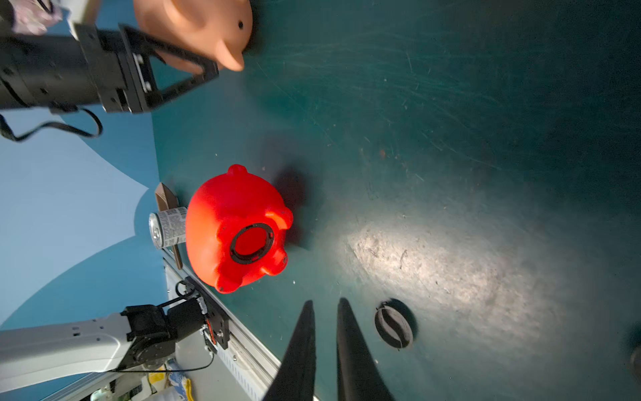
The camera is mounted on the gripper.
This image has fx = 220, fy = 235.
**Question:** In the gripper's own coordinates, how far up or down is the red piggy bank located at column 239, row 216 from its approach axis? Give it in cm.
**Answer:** Down 2 cm.

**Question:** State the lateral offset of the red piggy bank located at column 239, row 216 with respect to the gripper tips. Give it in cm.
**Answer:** Left 7 cm.

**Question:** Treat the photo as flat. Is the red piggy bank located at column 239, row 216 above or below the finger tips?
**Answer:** Above.

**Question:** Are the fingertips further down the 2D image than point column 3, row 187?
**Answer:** Yes.

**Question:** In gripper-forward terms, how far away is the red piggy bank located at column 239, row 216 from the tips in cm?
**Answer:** 11 cm.

